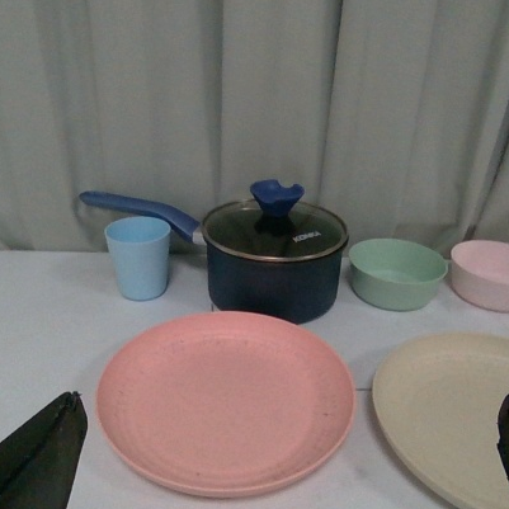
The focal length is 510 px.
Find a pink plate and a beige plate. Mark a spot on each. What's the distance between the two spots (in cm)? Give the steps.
Pink plate: at (225, 401), depth ≈ 46.9 cm
Beige plate: at (451, 416), depth ≈ 44.4 cm
Offset across the image ≈ 19.9 cm
Depth offset = 46.9 - 44.4 = 2.5 cm
Straight-line distance = sqrt(offset across the image^2 + depth offset^2) = sqrt(19.9^2 + 2.5^2) = 20.1 cm
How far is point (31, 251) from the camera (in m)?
0.725
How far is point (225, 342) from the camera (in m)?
0.538
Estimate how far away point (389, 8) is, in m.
0.520
